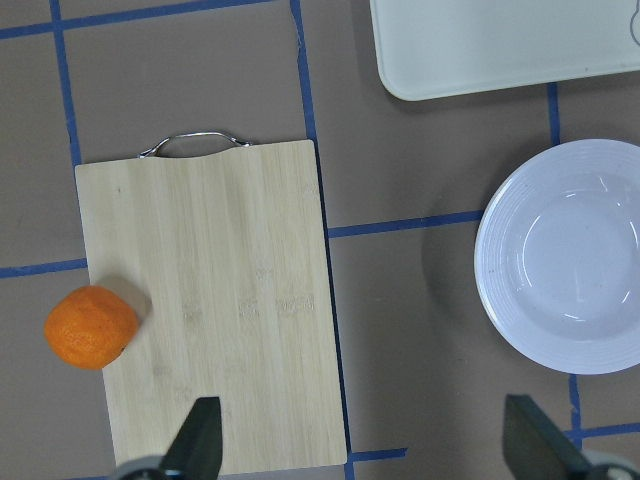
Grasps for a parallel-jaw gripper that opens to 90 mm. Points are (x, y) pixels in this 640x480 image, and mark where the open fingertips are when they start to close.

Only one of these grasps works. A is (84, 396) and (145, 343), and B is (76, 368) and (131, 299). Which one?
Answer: B

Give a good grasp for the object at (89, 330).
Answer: [[71, 284], [116, 367]]

